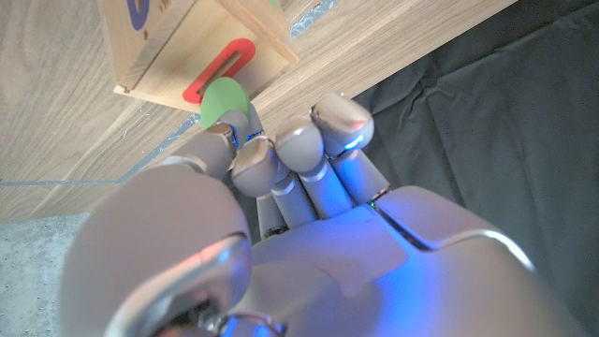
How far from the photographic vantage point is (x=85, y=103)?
0.238 metres

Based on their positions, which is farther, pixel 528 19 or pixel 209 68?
pixel 528 19

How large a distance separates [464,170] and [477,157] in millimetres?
32

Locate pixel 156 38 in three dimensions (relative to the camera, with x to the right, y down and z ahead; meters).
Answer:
(-0.072, -0.065, 0.109)

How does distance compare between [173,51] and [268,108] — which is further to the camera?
[268,108]

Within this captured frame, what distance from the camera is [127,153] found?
359 mm

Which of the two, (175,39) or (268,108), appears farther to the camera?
(268,108)

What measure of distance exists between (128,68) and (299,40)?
205 mm

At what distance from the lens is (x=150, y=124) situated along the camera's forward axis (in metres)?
0.311

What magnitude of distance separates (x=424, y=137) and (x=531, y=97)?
0.577ft

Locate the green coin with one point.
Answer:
(221,98)

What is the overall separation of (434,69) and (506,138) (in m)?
0.182

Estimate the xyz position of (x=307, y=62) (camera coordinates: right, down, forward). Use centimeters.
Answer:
(1.9, -15.3, 31.1)

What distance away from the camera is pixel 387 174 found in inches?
19.14

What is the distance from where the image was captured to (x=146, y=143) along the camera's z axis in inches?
13.91

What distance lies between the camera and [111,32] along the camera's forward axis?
0.438ft

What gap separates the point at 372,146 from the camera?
49.8 centimetres

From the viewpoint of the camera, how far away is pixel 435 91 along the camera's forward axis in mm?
440
